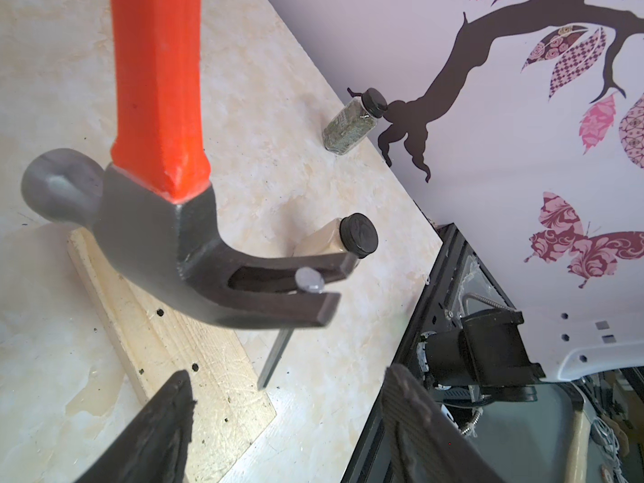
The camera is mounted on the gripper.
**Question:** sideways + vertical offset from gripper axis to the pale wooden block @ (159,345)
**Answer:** Left 3.7 inches; down 3.8 inches.

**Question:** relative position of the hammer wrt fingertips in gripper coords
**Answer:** Left 1.4 inches; up 2.2 inches; forward 0.4 inches.

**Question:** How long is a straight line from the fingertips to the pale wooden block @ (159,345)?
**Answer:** Around 6.6 inches.

